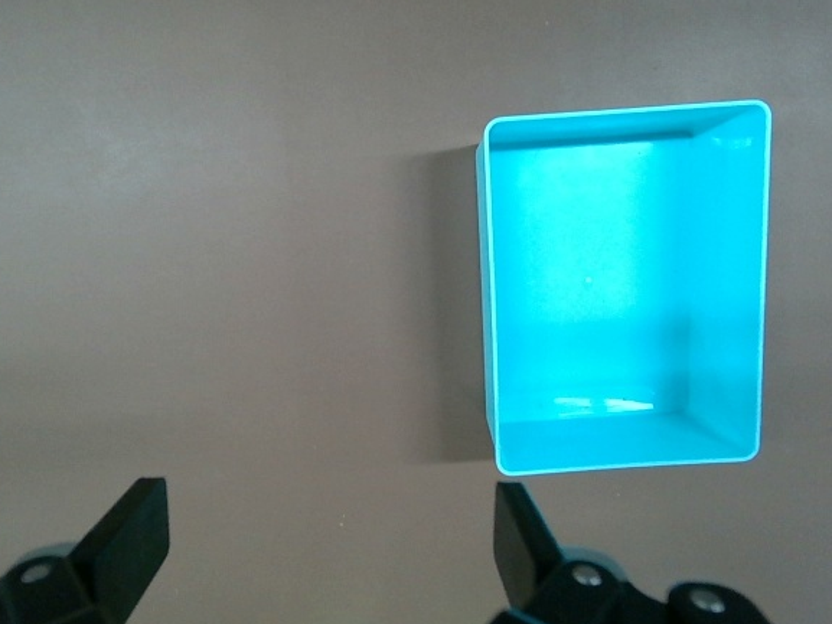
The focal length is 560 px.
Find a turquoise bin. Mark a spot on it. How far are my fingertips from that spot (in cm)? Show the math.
Where the fingertips would meet: at (337, 493), depth ≈ 16.4 cm
Turquoise bin: at (625, 117), depth ≈ 48.8 cm
Ahead = object depth − fingertip depth = 48.8 − 16.4 = 32.4 cm
Right of the fingertips ≈ 23.2 cm
Down from the fingertips ≈ -21.2 cm
Straight-line distance = √(ahead² + right² + down²) = √(32.4² + 23.2² + (-21.2)²) = 45.1 cm
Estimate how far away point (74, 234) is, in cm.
58.6
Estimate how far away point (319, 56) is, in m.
0.556
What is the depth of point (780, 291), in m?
0.585
